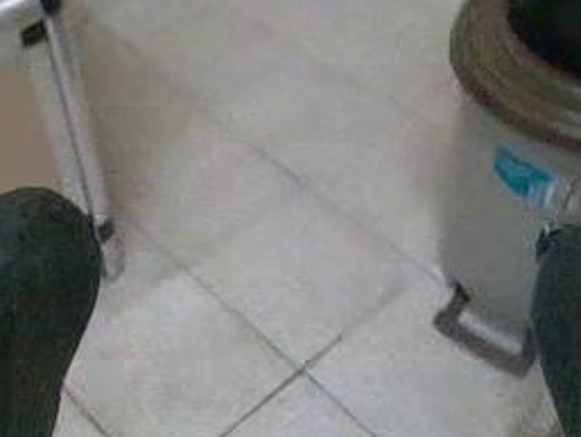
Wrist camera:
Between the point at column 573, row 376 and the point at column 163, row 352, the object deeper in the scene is the point at column 163, row 352.
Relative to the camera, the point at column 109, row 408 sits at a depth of 0.93 m.
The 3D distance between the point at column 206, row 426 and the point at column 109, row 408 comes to 0.10 m.
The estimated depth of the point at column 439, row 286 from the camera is 1.02 m.
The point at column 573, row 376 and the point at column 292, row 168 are 1.04 m apart.
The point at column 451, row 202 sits 0.95 m from the camera.
